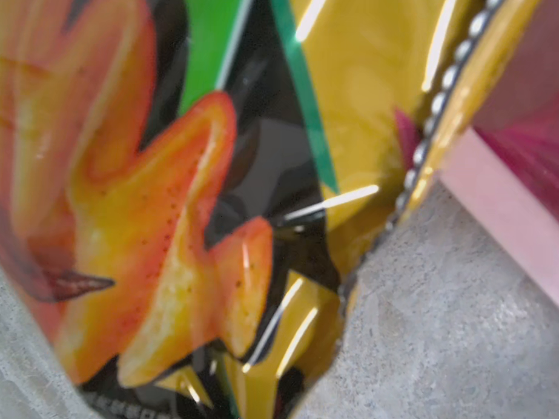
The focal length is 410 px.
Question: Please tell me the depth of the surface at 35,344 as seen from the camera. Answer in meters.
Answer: 0.224m, roughly.

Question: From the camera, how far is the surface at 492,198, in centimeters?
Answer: Roughly 9.4cm from the viewpoint.

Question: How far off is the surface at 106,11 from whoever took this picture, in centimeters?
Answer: 5.4cm.

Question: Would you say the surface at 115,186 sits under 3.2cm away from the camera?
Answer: No.

